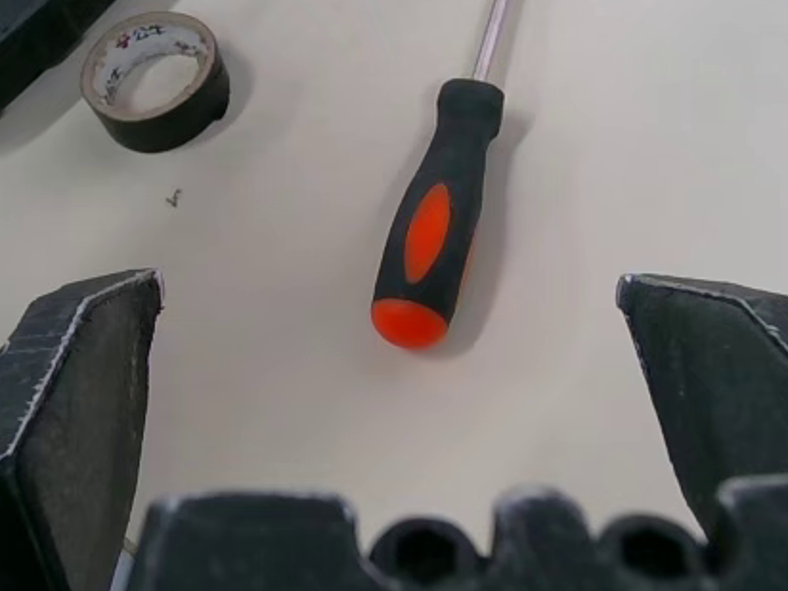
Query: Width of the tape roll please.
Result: Somewhere near 1.9 inches.
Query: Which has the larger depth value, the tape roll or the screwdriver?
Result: The tape roll is farther.
